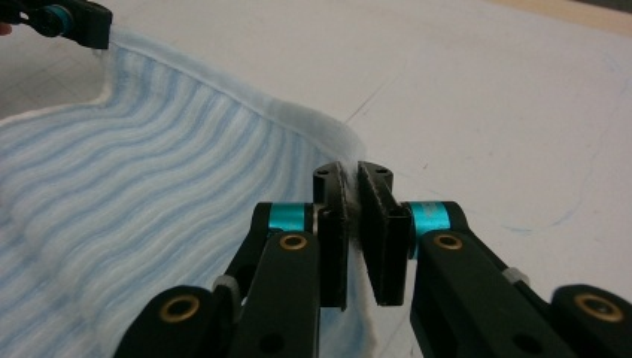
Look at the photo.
Can you tell me whether pixel [63, 261] or pixel [537, 291] is closer to the camera?
Answer:
pixel [537, 291]
How far into the scene is pixel [412, 340], counting from the camera in centimeters? Number only.
Answer:
14.0
Identify whichever of pixel [127, 196] and pixel [412, 69] lies farther from the camera.
Answer:
pixel [412, 69]
Judge whether pixel [611, 158] lies more than 7.4cm away from the camera. (yes/no)
Answer:
Yes
Range to pixel [133, 143] in centimeters? Number only.
Answer:
21.7
